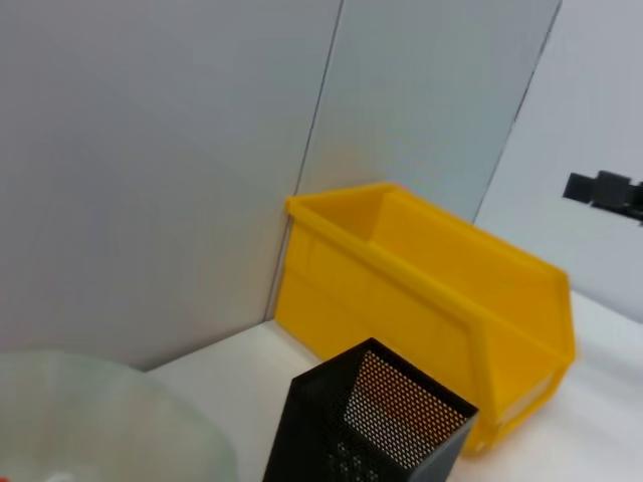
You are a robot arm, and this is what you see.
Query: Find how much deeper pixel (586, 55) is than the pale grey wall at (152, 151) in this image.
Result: 34 centimeters
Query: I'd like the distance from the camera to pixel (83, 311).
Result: 38 centimeters
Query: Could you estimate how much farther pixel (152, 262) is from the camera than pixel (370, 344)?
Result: 5 centimeters
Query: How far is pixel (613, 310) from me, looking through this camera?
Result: 74 centimeters
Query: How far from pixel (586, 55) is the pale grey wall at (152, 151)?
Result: 55 centimeters
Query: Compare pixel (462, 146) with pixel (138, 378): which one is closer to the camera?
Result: pixel (138, 378)
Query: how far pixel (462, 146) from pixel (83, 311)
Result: 46 centimeters
